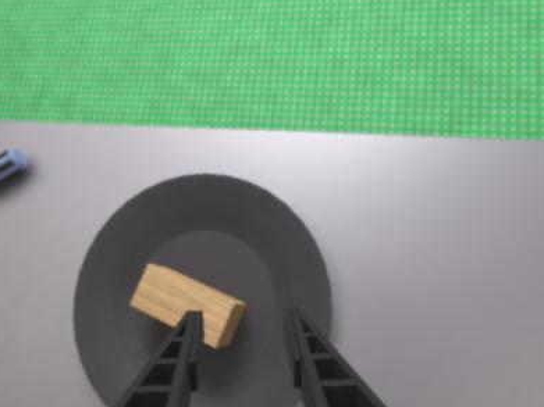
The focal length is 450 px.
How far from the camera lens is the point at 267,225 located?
15.24 inches

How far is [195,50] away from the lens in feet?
4.776

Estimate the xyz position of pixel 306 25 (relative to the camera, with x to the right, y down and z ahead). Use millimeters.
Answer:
(103, -548, 1414)

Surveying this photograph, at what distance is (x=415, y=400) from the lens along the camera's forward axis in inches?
13.91

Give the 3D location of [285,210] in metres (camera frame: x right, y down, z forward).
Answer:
(0.011, 0.006, 0.378)

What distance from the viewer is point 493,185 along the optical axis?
0.381m

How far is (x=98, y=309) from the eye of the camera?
1.282 ft

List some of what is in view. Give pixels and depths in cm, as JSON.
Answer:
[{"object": "plate", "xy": [217, 254], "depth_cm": 39.8}, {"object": "block", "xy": [182, 296], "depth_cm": 34.9}]

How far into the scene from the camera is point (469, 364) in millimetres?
354

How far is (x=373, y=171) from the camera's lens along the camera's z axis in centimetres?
39.8

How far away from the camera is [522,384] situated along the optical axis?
1.135 feet
